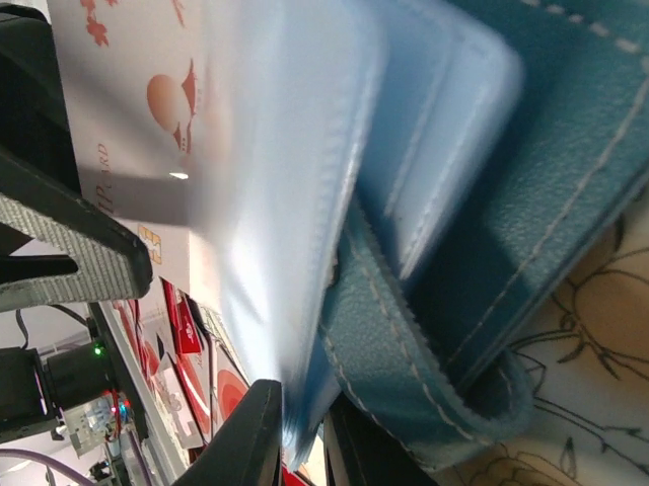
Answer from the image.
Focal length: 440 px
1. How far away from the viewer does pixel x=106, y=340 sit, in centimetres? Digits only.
46.4
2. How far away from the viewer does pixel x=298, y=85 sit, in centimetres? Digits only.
6.2
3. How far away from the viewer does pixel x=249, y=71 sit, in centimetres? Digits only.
7.1
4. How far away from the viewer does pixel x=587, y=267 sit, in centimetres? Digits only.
5.0
